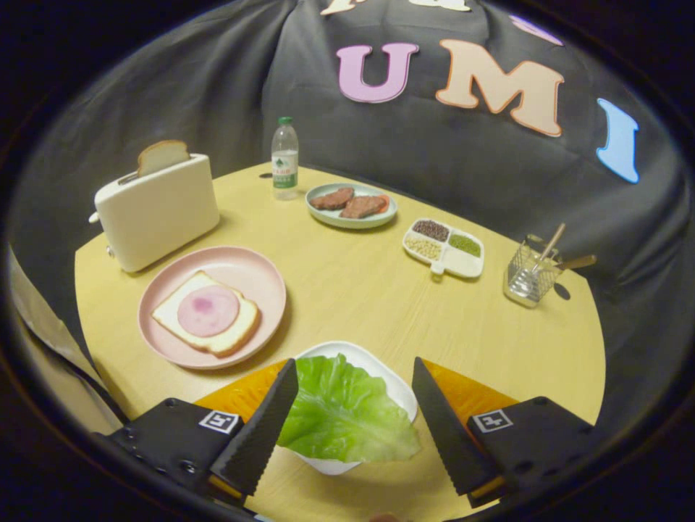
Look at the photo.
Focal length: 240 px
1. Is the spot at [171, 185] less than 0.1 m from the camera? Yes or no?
no
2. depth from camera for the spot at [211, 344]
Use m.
about 0.214 m
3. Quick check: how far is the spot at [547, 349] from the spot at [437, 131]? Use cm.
about 65.0 cm
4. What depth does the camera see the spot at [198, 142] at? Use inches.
about 26.3 in
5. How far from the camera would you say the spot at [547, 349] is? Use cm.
about 25.2 cm
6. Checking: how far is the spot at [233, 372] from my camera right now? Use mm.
about 216 mm
